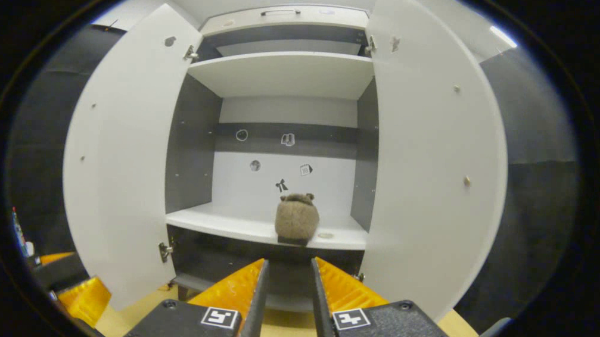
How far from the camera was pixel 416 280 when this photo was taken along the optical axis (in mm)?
144

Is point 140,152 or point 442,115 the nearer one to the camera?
point 442,115

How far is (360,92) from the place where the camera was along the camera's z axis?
52.9 centimetres

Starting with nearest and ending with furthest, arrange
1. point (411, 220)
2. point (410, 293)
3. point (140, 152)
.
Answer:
point (410, 293) → point (411, 220) → point (140, 152)

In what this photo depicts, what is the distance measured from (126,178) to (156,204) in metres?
0.115

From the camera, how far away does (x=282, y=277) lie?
0.459 metres

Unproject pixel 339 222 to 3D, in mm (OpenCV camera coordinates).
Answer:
(111, 167, 502)

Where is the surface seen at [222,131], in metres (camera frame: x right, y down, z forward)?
(-0.279, -0.157, 0.647)

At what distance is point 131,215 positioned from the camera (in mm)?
256

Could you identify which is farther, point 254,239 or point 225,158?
point 225,158

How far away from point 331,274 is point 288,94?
2.068 feet

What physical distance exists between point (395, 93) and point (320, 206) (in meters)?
0.459

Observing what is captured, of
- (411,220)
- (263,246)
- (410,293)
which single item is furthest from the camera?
(263,246)

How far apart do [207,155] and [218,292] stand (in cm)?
59.0

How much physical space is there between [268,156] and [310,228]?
1.271 ft

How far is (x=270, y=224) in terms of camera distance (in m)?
0.428

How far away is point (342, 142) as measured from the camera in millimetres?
612

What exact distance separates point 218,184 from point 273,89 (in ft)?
1.377

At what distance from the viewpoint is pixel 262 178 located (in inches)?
24.85

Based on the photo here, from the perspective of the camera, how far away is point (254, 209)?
59.3 cm

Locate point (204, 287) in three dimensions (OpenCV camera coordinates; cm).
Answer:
(-23.7, 33.3, 34.2)

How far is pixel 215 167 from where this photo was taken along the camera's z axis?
643 mm
